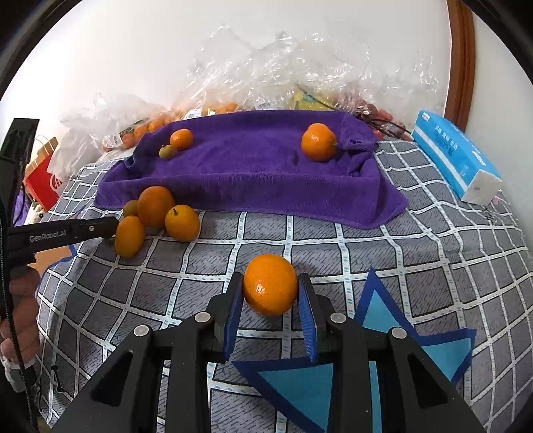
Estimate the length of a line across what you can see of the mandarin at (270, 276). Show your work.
Actual size ≈ 3.4 cm
Edges: (269, 316), (272, 254)
Size in pixels = √((272 - 269)² + (316 - 254)²) = 62 px
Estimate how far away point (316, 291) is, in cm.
13.3
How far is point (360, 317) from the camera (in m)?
0.115
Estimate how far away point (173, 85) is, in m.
0.391
